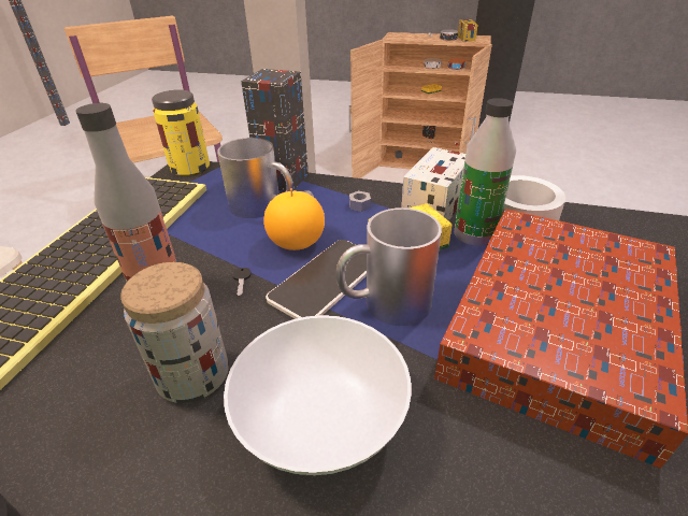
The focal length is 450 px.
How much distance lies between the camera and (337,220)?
0.683 meters

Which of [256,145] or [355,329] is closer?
[355,329]

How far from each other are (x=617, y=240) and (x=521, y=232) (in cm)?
11.0

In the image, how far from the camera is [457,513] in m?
0.347

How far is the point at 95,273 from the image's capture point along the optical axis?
565 millimetres

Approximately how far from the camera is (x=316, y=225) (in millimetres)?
590

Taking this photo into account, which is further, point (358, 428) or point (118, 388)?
point (118, 388)

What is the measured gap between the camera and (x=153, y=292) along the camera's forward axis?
374 millimetres

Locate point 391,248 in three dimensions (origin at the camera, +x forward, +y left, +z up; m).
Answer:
(0.444, -0.047, 0.009)

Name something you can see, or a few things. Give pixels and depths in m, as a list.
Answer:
- keyboard (68, 280): 0.556 m
- box (574, 334): 0.420 m
- mug (251, 175): 0.650 m

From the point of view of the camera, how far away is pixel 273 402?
421mm

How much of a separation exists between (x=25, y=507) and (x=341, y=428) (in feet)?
0.851

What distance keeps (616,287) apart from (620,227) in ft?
0.755

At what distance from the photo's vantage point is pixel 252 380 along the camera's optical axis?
1.367ft

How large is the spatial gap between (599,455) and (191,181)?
709mm

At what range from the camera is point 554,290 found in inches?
18.47

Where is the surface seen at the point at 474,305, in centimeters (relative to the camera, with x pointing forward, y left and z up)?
(45.3, -13.2, -4.8)

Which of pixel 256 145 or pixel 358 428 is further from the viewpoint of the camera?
pixel 256 145
